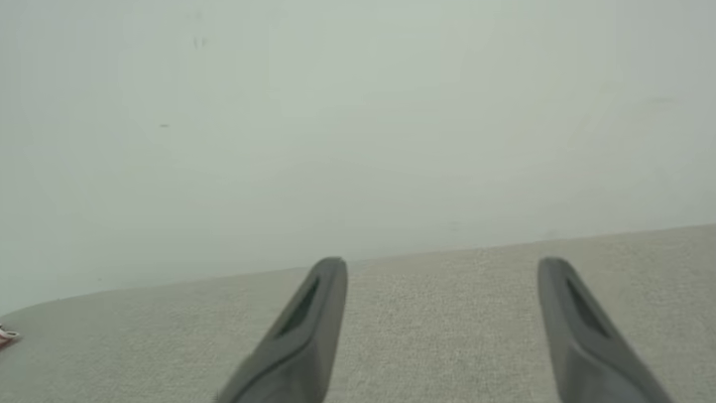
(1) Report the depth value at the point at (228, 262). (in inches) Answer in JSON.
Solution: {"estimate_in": 32.1}
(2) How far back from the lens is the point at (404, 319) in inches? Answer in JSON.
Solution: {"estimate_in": 14.6}
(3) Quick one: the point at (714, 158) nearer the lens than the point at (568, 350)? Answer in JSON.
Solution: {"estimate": false}
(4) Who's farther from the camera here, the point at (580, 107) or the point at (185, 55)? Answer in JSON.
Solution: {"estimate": "point at (185, 55)"}
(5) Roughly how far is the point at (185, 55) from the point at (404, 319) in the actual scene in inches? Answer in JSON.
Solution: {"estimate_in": 19.6}
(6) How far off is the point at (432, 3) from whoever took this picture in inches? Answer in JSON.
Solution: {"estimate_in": 22.3}
